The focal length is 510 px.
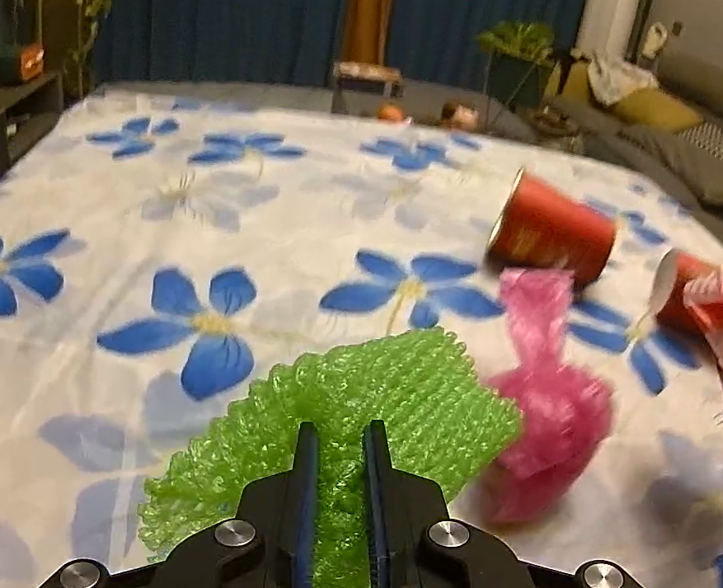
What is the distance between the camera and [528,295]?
243mm

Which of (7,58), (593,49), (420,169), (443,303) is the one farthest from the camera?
(593,49)

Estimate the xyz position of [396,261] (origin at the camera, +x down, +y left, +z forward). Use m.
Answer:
(-0.022, -0.023, 0.338)

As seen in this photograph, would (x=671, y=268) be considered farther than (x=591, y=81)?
No

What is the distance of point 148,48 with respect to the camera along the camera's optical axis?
2772 millimetres

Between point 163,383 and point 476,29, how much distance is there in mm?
3398

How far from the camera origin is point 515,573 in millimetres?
66

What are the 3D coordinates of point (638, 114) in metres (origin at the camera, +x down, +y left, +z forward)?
(-0.915, -1.399, 2.145)

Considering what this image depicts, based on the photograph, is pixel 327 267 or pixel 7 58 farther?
pixel 7 58

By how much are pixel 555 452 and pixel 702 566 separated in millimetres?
114

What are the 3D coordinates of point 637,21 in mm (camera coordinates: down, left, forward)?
(-1888, -1908, 2702)

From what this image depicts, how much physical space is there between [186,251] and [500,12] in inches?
132.12

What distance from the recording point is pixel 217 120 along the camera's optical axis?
1.683 ft

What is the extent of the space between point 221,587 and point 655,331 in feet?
1.17

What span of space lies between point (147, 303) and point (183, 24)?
3.17m

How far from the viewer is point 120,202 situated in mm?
349

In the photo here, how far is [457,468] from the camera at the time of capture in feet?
0.42

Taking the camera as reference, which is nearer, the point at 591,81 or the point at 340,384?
the point at 340,384

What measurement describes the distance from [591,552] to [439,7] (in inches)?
132.10

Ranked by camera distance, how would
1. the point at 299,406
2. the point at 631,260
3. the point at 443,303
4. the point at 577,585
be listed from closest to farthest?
the point at 577,585, the point at 299,406, the point at 443,303, the point at 631,260

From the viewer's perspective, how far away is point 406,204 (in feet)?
1.35

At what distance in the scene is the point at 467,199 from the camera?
0.44 m

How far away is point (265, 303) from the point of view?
0.28 m
